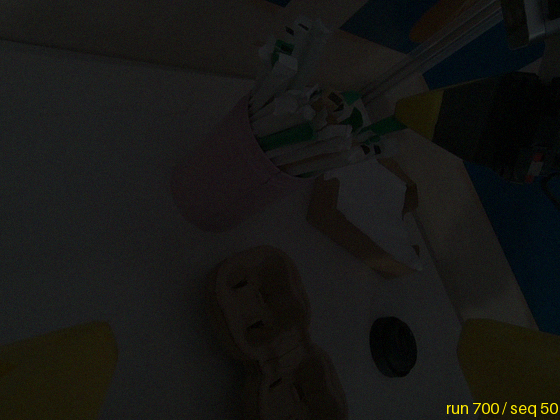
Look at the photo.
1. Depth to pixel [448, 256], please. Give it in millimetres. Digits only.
759
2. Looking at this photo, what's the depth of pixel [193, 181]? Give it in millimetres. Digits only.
363
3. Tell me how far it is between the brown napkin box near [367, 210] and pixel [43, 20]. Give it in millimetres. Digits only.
505
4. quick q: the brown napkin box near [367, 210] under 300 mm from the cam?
Nope
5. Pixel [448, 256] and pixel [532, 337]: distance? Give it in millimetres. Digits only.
755
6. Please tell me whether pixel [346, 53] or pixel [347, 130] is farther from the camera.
pixel [346, 53]
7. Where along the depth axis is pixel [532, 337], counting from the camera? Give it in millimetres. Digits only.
77
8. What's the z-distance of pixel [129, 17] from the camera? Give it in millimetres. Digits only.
381
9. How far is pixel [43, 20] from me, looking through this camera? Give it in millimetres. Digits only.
349
